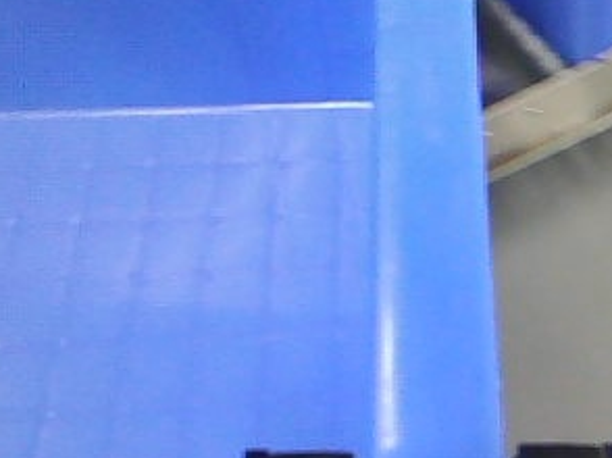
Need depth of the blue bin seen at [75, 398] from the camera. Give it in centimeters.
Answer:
approximately 28.2 cm
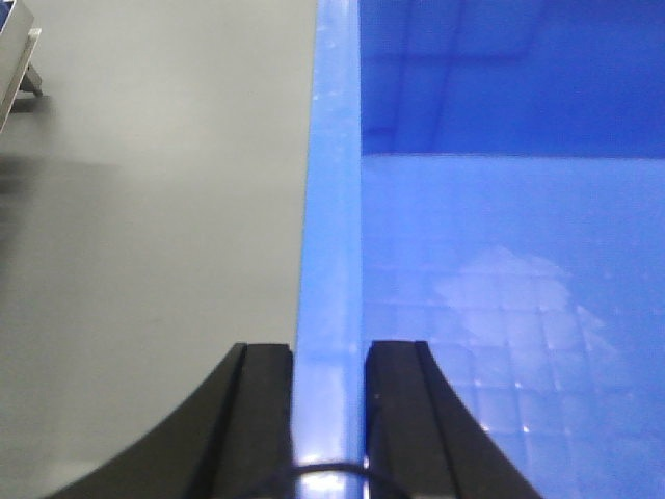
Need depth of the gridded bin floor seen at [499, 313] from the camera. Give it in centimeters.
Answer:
approximately 29.1 cm
